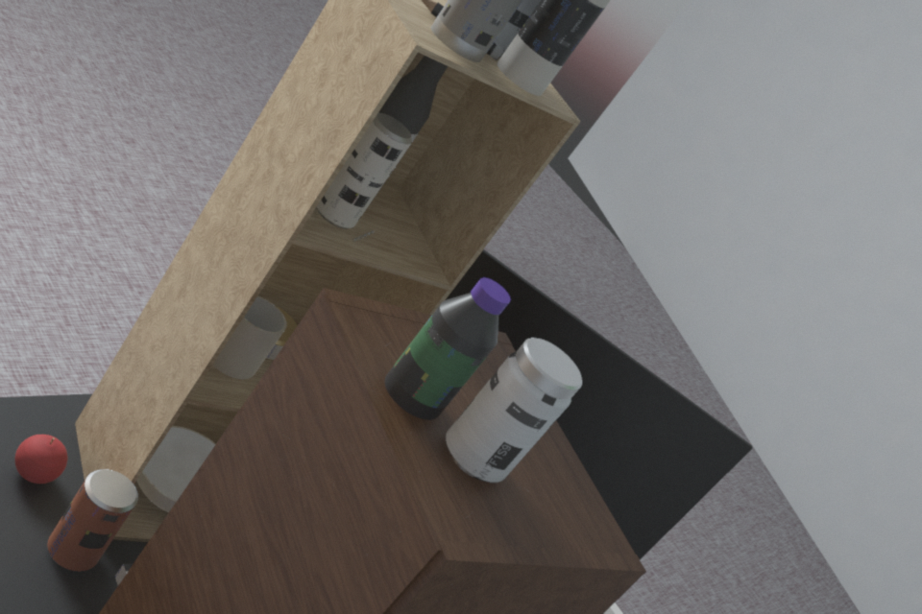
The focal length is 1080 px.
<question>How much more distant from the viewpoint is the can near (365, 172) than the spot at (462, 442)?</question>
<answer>1 foot</answer>
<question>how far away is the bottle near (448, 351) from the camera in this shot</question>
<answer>3 feet</answer>
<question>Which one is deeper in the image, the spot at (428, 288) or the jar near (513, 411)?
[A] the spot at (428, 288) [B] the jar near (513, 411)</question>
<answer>[A]</answer>
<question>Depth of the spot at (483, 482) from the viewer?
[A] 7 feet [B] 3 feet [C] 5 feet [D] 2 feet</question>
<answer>[B]</answer>
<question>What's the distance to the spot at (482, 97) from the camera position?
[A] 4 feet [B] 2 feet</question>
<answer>[A]</answer>
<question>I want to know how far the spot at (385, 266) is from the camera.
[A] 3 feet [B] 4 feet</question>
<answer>[B]</answer>
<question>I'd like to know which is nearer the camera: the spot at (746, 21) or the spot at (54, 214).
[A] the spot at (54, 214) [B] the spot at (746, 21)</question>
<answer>[A]</answer>
